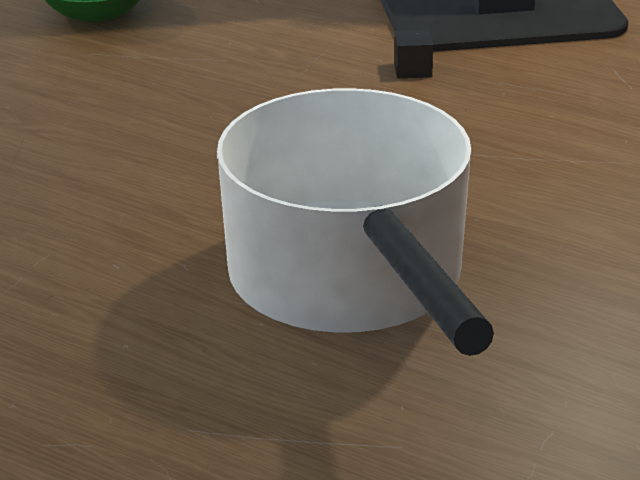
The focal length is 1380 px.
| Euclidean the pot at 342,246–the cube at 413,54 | 38.7 cm |
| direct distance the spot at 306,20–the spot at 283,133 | 36.1 cm |
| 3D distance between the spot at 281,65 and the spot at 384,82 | 9.9 cm |
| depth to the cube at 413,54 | 121.0 cm |
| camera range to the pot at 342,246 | 86.7 cm |
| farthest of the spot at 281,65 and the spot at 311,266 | the spot at 281,65 |
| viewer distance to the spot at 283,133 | 99.7 cm |
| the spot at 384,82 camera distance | 121.6 cm |
